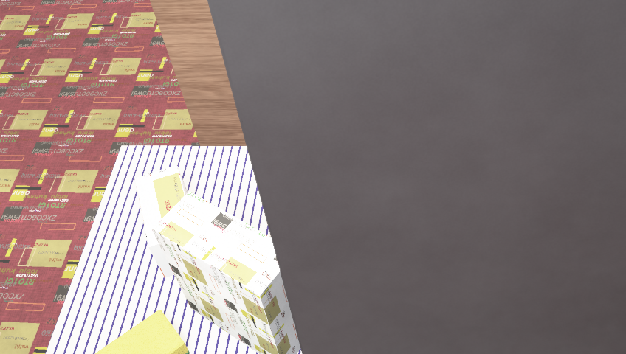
From the viewpoint of this photo, the point at column 409, row 106 is 26.5 cm away.
The front-to-back separation from the box near column 228, row 274 back to the point at column 232, row 334 is 15.5 cm.
Seen from the camera, the point at column 393, row 61 lies at a depth of 24.8 cm.
In the depth comparison of the point at column 299, row 68 and the point at column 250, row 203, the closer one is the point at column 299, row 68.
Of the point at column 463, row 13 and the point at column 119, row 275, the one with the larger depth is the point at column 119, row 275.
